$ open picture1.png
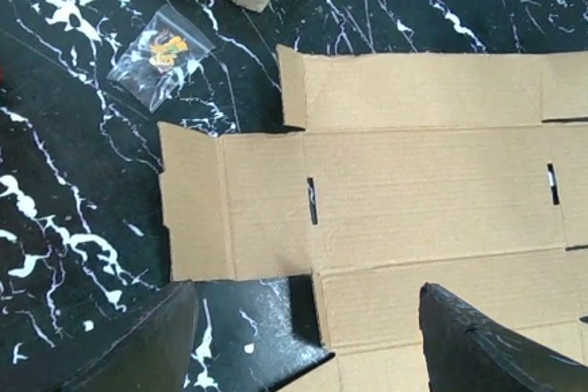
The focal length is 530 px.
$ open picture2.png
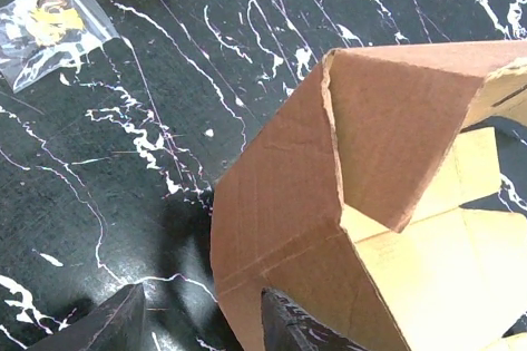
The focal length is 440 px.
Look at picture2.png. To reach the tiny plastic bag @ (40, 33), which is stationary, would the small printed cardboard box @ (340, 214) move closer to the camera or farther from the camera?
farther
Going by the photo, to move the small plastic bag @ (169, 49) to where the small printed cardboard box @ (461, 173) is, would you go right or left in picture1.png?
right
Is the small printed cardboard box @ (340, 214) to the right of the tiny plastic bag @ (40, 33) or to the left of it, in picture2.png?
right
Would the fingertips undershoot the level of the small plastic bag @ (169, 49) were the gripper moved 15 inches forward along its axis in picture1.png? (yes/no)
No.
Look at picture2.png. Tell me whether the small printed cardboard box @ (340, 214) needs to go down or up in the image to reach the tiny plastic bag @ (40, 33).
up
